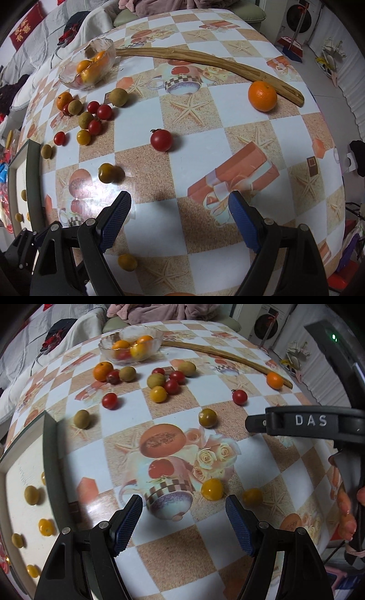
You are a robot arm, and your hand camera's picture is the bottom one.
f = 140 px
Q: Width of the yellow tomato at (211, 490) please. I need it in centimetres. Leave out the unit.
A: 2.2
